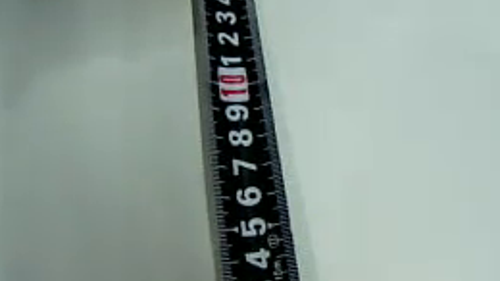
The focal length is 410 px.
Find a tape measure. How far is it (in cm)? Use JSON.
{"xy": [256, 251], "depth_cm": 12.1}
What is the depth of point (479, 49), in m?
0.155
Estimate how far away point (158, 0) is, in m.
0.163
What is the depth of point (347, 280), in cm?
13.2
